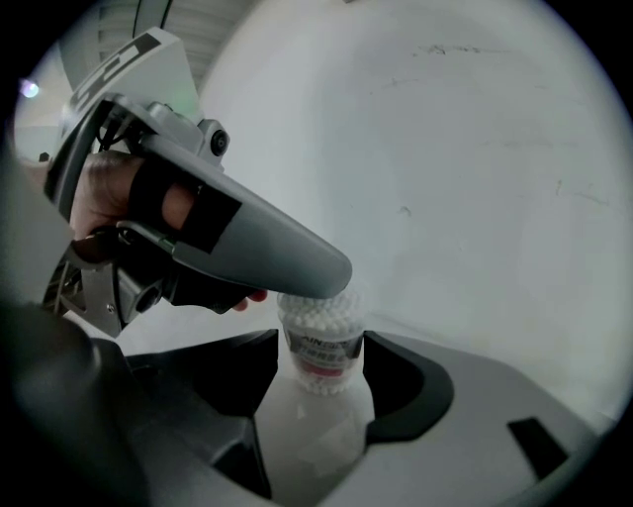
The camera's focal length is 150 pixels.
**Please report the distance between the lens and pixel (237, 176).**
35.1 centimeters.

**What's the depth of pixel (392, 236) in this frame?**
14.7 centimeters.

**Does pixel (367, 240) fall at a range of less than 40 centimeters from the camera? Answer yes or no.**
Yes.

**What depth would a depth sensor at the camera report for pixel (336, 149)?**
16.0 centimeters.

